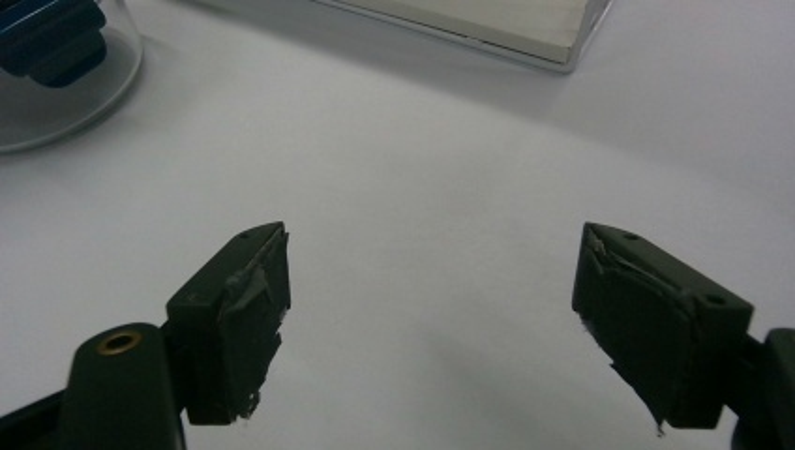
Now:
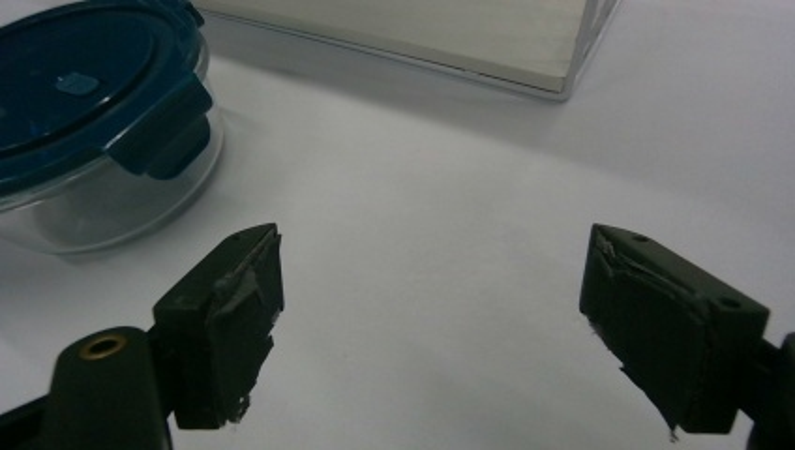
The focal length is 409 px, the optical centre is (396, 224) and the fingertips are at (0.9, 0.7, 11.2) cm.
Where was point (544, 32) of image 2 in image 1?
[551, 2]
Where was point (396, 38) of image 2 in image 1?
[395, 0]
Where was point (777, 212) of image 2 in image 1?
[779, 193]
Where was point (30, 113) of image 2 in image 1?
out of view
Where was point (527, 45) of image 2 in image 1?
[533, 13]
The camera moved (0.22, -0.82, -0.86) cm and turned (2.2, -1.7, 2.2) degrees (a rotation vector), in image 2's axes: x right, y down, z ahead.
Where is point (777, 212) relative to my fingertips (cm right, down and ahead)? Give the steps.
Same point in image 1: (779, 193)
Lens distortion: small
Without the rotation = (779, 193) rotated by (-2.2, 1.7, -2.2) degrees = (800, 193)
Shift in x = 800 − 777 = 23 px
Pixels from centre = 800 − 396 = 404 px
Depth = (focal length × move right − pixels from centre × move ahead) / shift = (409 × 0.22 − 404 × (-0.86)) / 23 = (89.98 − (-347.44)) / 23 = 437.42 / 23 = 19.0 cm
Right of the camera = (x − centre x) × depth / focal length = (777 − 396) × 19.0 / 409 = 17.7 cm
Down from the camera = (y − centre y) × depth / focal length = (212 − 224) × 19.0 / 409 = -0.6 cm
Offset = (right, down, depth) − fingertips = (17.7, -0.6, 19.0) − (0.9, 0.7, 11.2) = (16.8, -1.3, 7.8) cm
Is that point where the fingertips would close? no
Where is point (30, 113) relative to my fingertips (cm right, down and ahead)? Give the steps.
Same point in image 1: out of view, so can't triangulate
Depth ≈ 16.6 cm
Right of the camera ≈ -15.0 cm
Down from the camera ≈ -4.6 cm
Offset = (right, down, depth) − fingertips = (-15.0, -4.6, 16.6) − (0.9, 0.7, 11.2) = (-15.9, -5.3, 5.4) cm
Is that point where the fingertips would close? no
